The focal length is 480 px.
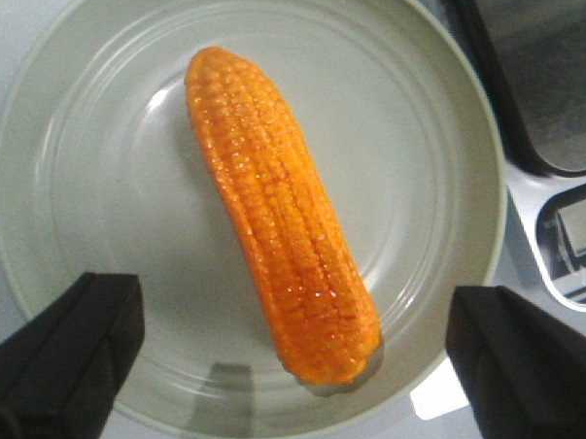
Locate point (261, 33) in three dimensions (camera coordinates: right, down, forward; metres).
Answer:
(-0.014, -0.084, 0.212)

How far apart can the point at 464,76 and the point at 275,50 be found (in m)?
0.083

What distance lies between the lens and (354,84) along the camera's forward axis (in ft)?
0.707

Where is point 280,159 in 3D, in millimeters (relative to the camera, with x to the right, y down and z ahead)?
(-5, -22, 175)

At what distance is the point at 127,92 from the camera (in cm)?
20.3

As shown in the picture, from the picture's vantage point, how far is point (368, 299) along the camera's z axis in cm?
17.6

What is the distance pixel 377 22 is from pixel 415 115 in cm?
4.4

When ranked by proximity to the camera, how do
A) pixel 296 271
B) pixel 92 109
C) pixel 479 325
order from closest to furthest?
pixel 479 325 < pixel 296 271 < pixel 92 109

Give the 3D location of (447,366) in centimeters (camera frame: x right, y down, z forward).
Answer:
(7.0, 6.6, 21.7)

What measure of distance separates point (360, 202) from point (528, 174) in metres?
0.072

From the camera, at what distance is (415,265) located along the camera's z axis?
20.8 centimetres

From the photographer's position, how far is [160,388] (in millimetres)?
185

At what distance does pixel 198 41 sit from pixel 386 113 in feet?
0.293

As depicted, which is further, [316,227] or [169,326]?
[169,326]

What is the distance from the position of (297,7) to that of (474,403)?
0.592 feet

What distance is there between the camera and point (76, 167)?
0.197 metres

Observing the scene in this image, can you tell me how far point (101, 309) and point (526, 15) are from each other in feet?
0.645

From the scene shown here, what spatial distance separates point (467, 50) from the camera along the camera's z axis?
205mm

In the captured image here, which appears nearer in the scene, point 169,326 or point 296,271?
point 296,271

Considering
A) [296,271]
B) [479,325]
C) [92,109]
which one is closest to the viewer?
[479,325]

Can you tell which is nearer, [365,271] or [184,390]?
[184,390]

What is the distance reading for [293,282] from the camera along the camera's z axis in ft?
0.566

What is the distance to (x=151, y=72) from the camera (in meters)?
0.205
